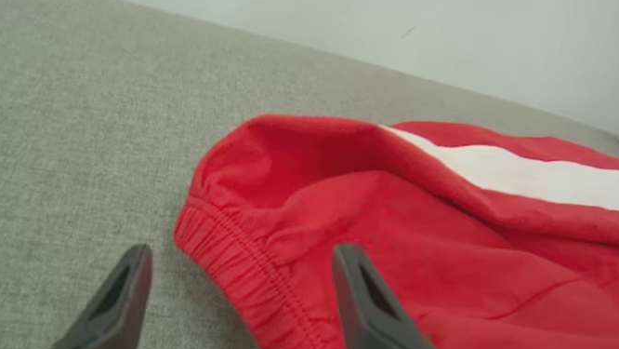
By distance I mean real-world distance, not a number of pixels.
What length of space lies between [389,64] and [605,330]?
18.62 inches

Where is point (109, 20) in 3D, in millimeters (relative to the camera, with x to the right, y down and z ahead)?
(-130, -101, 286)

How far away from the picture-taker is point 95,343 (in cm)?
7.1

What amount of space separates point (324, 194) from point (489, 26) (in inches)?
19.96

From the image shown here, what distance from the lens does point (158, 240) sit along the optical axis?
0.156 meters

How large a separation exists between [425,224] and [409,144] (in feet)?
0.109

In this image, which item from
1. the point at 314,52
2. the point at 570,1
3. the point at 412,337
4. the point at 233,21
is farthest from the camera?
the point at 570,1

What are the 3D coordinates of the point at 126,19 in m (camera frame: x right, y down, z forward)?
(-0.123, -0.106, 0.300)

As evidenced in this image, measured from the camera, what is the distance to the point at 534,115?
0.446 m

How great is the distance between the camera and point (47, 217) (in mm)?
146

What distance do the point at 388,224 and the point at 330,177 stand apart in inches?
1.14

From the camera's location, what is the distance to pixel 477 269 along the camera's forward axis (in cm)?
17.9

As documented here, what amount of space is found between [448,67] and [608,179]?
36.9 cm

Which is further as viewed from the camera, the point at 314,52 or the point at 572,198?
the point at 314,52

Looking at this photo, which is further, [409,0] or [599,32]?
[599,32]

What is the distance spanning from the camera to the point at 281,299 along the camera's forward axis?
0.126 meters

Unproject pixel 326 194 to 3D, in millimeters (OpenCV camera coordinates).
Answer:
(5, 7, 163)

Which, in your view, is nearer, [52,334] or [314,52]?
[52,334]

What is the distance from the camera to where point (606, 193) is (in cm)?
25.9

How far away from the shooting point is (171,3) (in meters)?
0.494

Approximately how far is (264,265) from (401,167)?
0.087 meters

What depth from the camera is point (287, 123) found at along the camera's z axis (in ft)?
0.548

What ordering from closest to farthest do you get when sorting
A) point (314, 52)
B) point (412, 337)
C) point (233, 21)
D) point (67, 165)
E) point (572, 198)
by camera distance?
point (412, 337) → point (67, 165) → point (572, 198) → point (314, 52) → point (233, 21)
